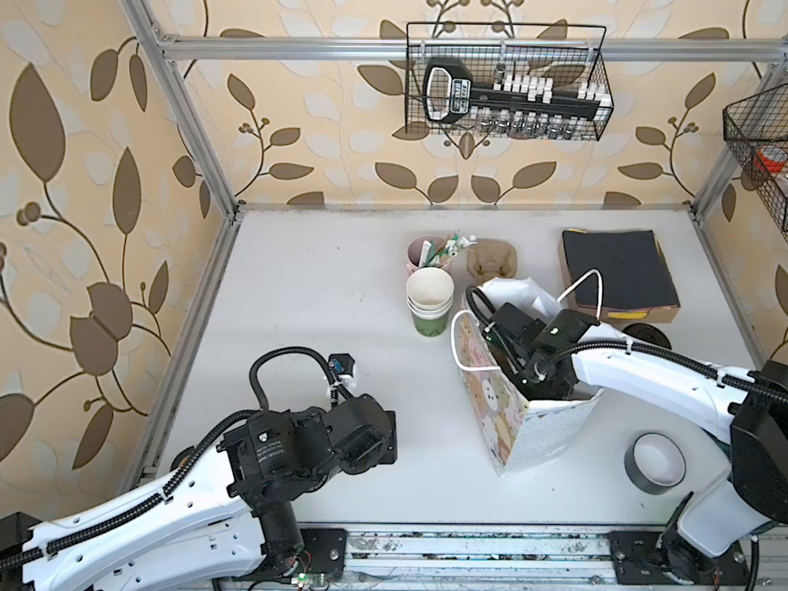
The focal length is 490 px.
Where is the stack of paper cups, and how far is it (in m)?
(429, 293), 0.967 m
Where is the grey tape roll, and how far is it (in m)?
(644, 485), 0.826 m
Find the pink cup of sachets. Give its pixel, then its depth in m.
(423, 250), 0.900 m
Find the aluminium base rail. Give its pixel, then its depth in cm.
(591, 551), 76.7 cm
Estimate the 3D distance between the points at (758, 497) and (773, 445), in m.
0.075
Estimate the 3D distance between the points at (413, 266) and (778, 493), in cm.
66.6
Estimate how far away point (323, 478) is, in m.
0.549
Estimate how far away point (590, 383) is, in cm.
58.5
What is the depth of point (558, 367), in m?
0.600
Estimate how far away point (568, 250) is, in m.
1.070
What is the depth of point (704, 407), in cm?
47.5
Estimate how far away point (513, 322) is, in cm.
68.1
